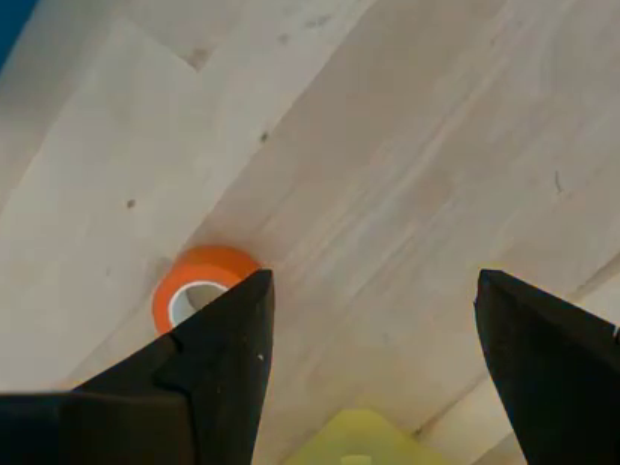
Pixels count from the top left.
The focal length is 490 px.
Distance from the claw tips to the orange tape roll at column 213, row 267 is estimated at 162 mm.
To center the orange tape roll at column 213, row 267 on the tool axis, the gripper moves 70 mm to the left and 65 mm down.
